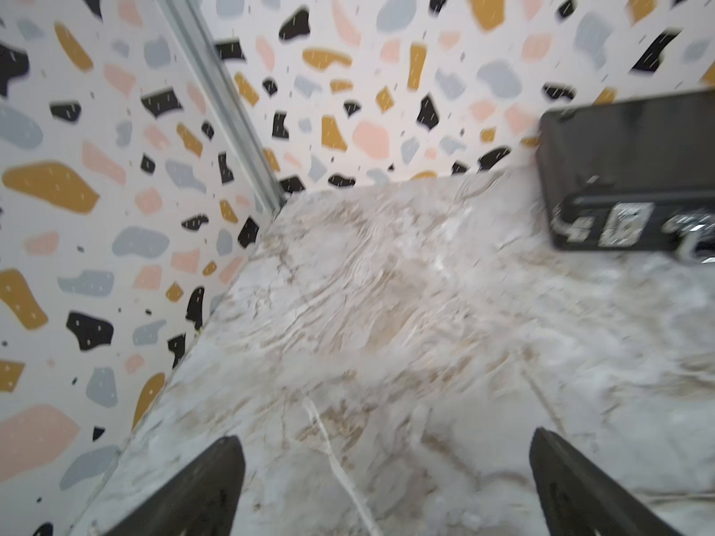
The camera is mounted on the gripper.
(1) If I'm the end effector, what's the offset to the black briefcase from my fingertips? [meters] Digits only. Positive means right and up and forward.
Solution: 0.255, 0.046, 0.198
